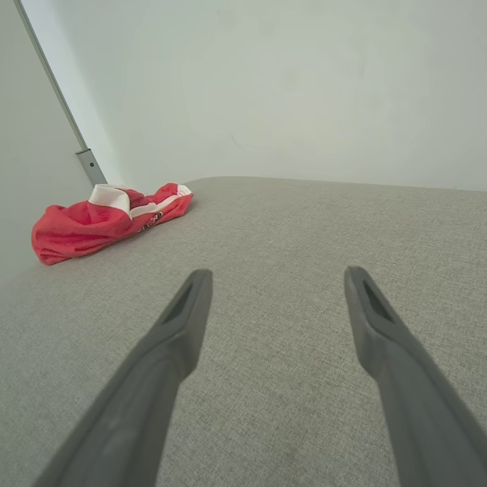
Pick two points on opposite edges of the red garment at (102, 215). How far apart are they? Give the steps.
Physical size ≈ 20.4 cm
Endpoints: (32, 245), (176, 184)
Size in pixels = sqrt((176 - 32)^2 + (245 - 184)^2) = 156 px
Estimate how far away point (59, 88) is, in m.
0.89
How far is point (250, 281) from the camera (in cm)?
27.5
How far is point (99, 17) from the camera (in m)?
0.77
